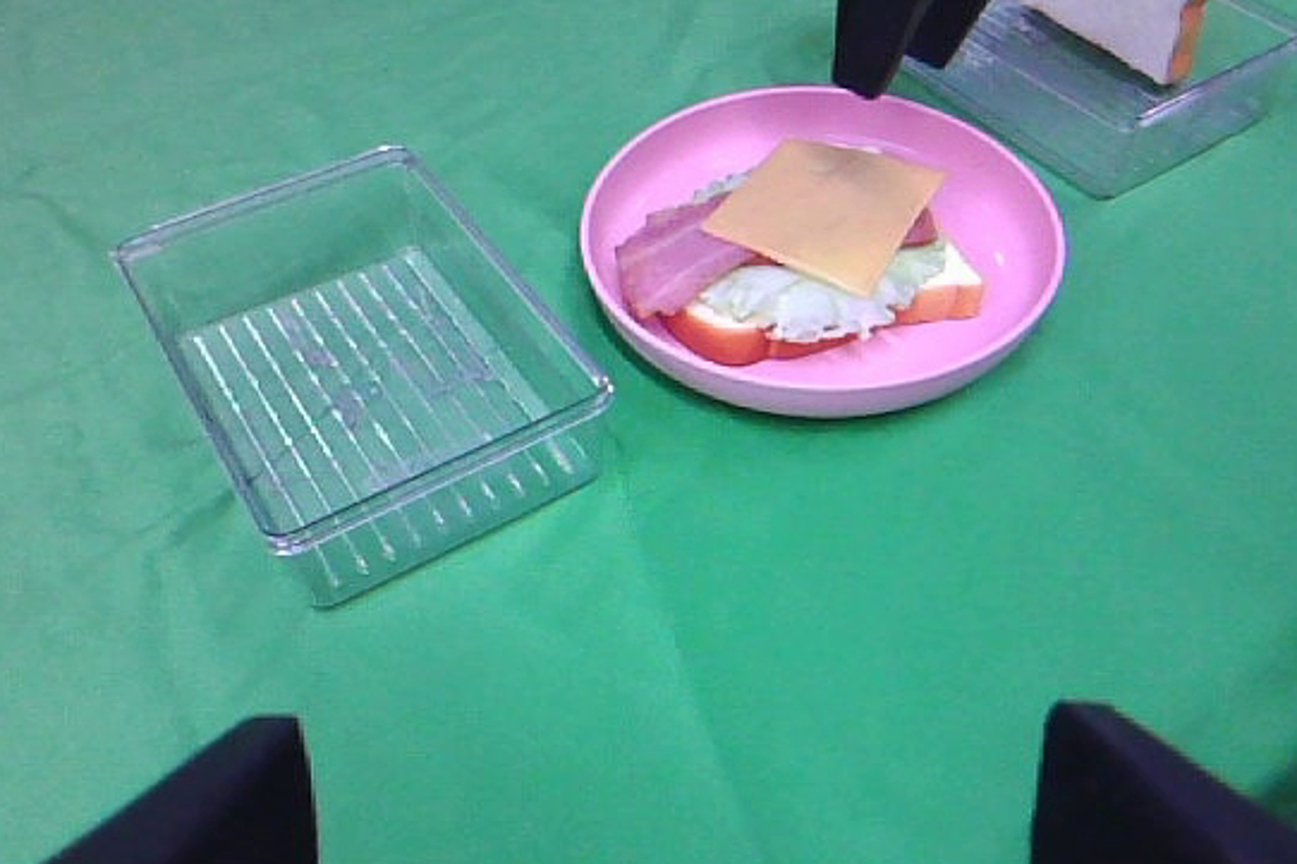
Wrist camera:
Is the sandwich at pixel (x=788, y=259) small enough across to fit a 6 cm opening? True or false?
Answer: false
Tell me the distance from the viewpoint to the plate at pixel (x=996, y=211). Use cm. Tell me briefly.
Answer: Depth: 54.6 cm.
